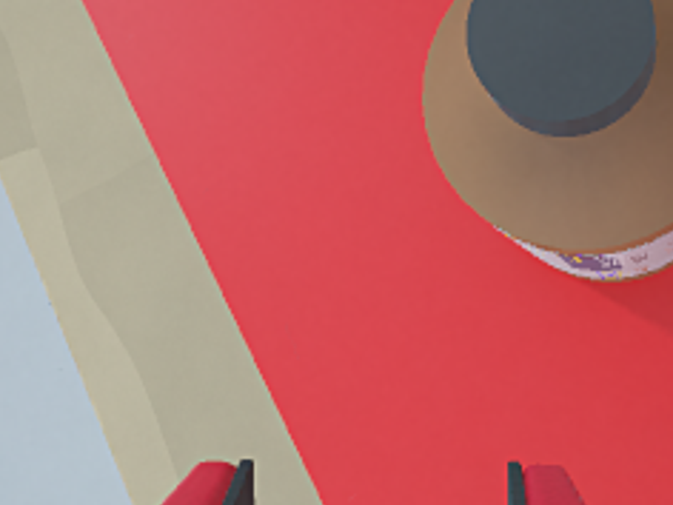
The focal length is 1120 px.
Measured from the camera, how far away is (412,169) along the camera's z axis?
1.028ft

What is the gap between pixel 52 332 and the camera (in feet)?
3.484

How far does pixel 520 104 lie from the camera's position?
0.571 feet

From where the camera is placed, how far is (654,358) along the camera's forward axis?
28.8 cm
